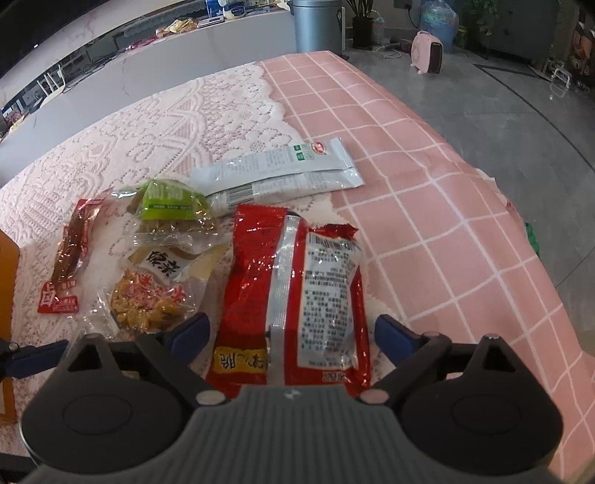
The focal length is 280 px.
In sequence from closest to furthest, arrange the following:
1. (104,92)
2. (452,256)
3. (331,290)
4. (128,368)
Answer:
(128,368) < (331,290) < (452,256) < (104,92)

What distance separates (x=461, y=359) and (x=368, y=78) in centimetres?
36.1

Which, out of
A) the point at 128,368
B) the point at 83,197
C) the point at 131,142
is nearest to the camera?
the point at 128,368

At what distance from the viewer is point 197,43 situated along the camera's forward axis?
1078 mm

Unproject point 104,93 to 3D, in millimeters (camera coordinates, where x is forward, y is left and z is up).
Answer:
(1084, 1035, 864)

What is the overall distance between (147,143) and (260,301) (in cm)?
24.7

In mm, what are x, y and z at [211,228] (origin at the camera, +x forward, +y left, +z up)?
(186, 56, 15)

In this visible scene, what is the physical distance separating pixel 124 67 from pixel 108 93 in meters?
0.177

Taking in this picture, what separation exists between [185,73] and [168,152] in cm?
135.6

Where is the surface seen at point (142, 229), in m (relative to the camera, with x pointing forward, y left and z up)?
(0.162, 0.097, 0.013)

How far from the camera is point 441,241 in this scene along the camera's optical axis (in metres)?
0.176

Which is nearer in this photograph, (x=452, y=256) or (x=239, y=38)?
(x=452, y=256)

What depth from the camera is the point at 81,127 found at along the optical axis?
3.845 ft

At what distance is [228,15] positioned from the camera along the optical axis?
3.427 feet

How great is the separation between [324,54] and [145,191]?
371mm

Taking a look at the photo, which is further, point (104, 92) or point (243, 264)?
point (104, 92)

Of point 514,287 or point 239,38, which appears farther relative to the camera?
point 239,38

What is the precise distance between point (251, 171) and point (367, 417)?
198 mm

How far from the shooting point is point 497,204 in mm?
187

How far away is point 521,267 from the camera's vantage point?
15.6 cm

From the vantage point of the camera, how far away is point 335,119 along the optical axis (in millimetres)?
253

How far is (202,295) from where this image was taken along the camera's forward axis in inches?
5.88

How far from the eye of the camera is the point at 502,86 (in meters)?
1.138
